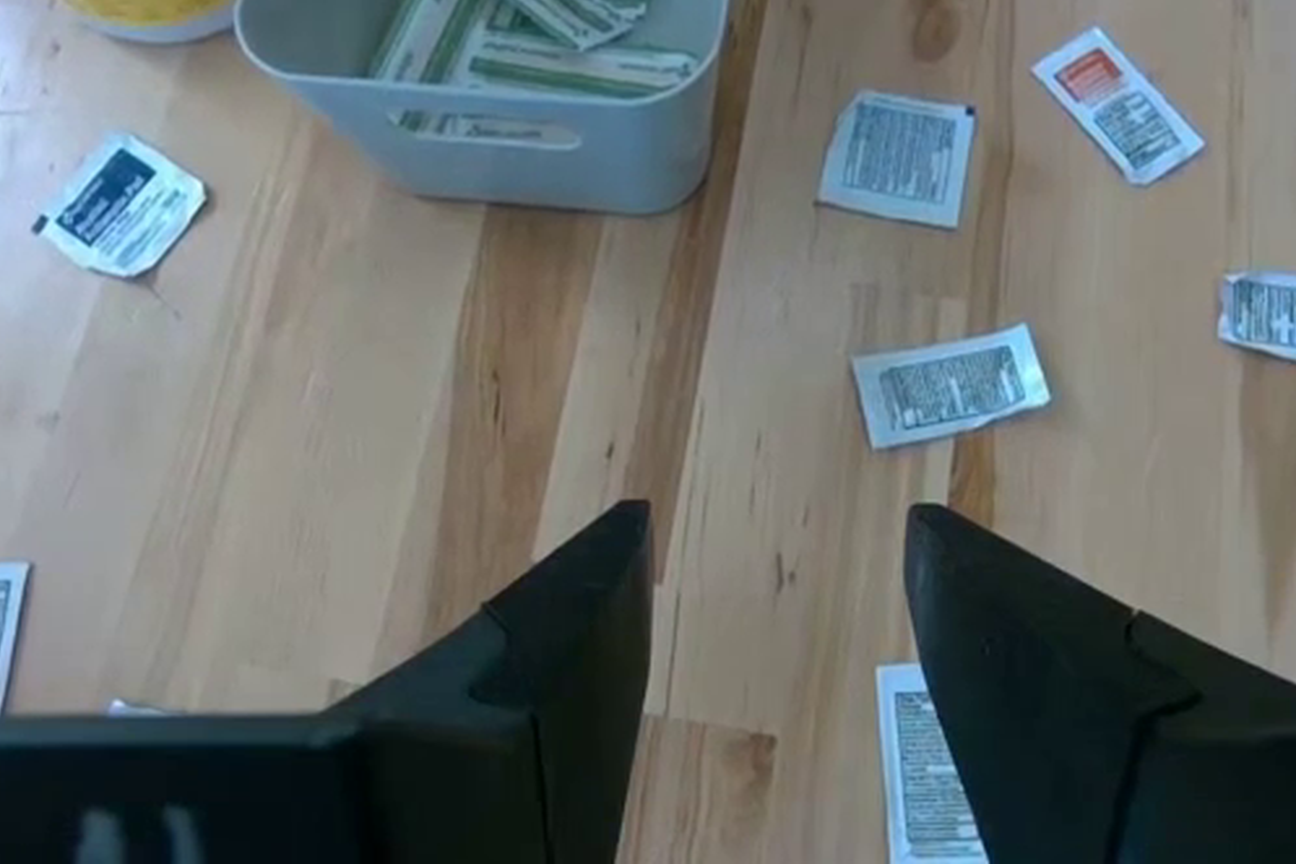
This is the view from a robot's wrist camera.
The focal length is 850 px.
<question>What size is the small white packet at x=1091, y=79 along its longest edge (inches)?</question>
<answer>2.4 in</answer>
